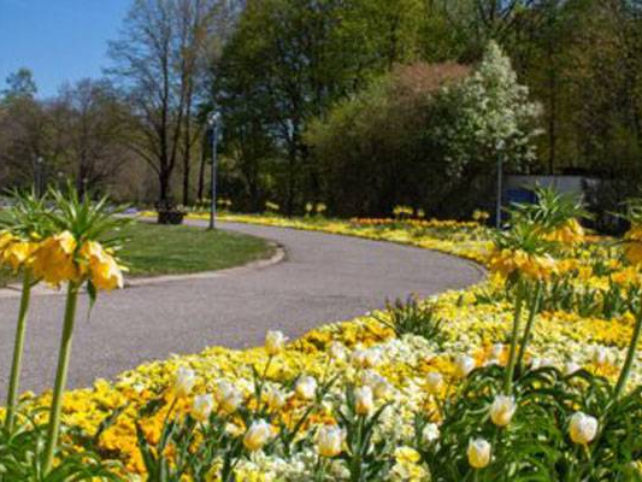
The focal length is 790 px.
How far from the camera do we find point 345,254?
15.4 m

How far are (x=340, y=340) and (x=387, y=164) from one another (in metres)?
23.1

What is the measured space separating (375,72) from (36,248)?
1540 inches

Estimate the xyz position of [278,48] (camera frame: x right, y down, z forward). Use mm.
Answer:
(-2164, -9942, 41296)

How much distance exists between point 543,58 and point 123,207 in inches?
1542

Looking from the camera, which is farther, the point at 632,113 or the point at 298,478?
the point at 632,113

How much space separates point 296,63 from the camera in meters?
41.4

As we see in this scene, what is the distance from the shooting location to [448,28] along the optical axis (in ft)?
136

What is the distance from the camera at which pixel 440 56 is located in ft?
133

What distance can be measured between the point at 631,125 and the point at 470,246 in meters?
19.6

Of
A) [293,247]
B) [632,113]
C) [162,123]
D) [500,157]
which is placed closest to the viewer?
[293,247]

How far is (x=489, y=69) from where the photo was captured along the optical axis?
2961 centimetres

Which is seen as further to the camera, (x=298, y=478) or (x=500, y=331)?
(x=500, y=331)

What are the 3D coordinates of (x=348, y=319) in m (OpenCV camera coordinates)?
(0.27, 0.76, 7.66)

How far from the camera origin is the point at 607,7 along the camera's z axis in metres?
34.3

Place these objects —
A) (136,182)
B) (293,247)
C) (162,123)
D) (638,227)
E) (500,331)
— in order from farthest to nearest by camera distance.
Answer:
(136,182) → (162,123) → (293,247) → (500,331) → (638,227)

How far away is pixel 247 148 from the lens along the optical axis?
4311cm

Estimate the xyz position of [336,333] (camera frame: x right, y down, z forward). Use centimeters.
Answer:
(11, 66, 570)

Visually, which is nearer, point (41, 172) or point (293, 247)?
point (293, 247)

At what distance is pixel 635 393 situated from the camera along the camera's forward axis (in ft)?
8.16

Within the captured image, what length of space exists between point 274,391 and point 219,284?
7.37 metres

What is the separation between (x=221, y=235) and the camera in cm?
1914

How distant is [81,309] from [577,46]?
32079mm
